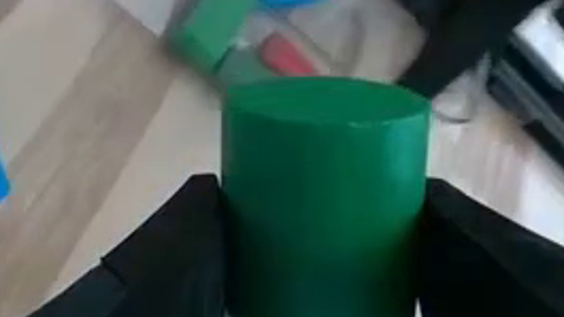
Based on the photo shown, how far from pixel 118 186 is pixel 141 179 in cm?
1.4

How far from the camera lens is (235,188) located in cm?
9.3

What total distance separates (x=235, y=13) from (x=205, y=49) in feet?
0.123

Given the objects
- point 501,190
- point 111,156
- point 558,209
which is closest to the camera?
point 111,156

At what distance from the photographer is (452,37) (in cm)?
17.7

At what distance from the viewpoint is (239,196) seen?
9.3cm

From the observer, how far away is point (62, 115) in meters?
0.331

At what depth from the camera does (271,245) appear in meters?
0.091

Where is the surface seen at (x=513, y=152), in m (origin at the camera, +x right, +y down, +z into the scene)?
(0.197, -0.006, 0.595)

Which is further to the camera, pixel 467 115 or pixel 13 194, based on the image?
pixel 467 115

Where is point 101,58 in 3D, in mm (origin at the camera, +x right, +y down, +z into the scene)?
(-94, -52, 354)

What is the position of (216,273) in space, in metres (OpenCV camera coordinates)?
(-0.009, 0.015, 0.093)

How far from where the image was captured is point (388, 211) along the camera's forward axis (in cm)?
9.0

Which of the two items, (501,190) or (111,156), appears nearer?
(111,156)

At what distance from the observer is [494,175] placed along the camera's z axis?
0.565 metres

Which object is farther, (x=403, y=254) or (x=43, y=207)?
(x=43, y=207)

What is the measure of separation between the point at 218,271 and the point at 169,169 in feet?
0.897

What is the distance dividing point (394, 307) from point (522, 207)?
0.515 meters

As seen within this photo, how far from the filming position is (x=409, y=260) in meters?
0.096

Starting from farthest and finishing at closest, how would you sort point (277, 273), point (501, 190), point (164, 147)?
point (501, 190)
point (164, 147)
point (277, 273)

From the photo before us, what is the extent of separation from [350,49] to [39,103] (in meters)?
0.241

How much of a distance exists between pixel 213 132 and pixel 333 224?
0.306m

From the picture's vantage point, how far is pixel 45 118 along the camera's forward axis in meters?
0.325
